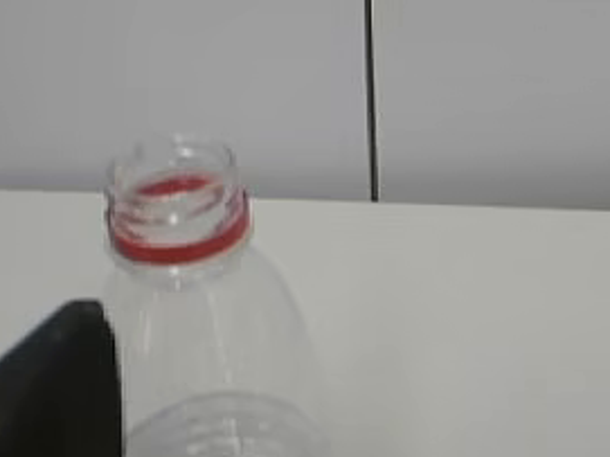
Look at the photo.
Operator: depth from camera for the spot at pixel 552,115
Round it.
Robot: 61 centimeters.
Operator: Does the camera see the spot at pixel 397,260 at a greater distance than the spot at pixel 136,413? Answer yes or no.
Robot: Yes.
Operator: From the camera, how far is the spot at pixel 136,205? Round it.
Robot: 25 centimeters.
